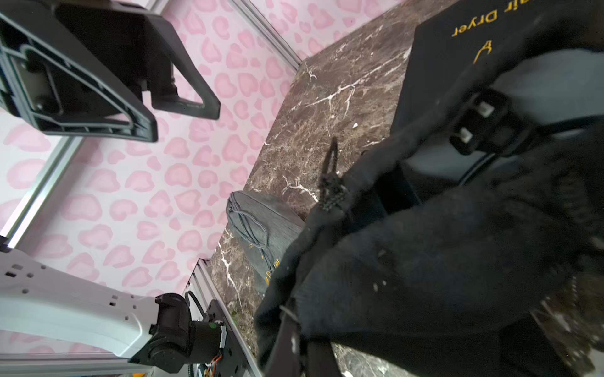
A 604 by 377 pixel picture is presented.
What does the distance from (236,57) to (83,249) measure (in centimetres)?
65.4

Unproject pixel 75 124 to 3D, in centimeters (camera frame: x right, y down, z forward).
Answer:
(-12.9, -3.5, 12.1)

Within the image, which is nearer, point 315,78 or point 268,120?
point 315,78

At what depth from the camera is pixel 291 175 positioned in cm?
48.7

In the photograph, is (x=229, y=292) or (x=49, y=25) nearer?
(x=49, y=25)

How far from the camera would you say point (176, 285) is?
2.169ft

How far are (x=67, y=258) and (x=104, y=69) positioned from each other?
25.64 inches

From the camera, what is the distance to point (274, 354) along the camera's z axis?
6.4 centimetres

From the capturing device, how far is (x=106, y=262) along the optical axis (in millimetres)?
558

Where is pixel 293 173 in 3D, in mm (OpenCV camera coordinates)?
(-15, -34, 489)

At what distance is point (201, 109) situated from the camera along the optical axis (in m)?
0.17

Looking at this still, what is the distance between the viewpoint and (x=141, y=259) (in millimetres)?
602

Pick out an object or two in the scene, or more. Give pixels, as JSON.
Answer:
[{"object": "black plug", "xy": [483, 124]}]

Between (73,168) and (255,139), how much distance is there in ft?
1.55

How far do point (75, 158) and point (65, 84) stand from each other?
557 millimetres

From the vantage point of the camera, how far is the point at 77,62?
0.10m

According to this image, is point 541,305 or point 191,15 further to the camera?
point 191,15

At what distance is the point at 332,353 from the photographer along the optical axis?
0.06 metres
